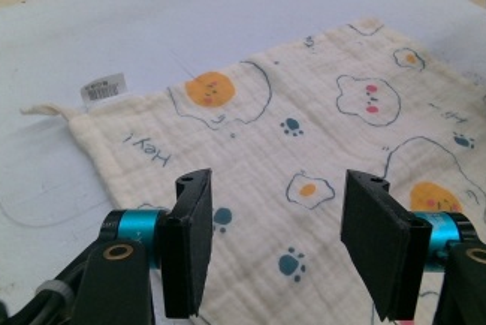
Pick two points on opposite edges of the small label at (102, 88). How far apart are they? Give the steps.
Real size ~ 3.0 cm
Edges: (83, 95), (124, 81)
Apparent size = sqrt((124 - 83)**2 + (95 - 81)**2) = 43 px
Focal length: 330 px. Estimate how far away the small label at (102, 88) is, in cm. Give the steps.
Depth = focal length * real size / apparent size = 330 * 3.0 / 43 = 23.0 cm
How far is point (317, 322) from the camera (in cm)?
15.4
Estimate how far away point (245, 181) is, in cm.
19.7
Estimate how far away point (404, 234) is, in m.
0.070
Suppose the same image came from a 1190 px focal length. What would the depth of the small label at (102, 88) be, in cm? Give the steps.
Depth = focal length * real size / apparent size = 1190 * 3.0 / 43 = 83.0 cm
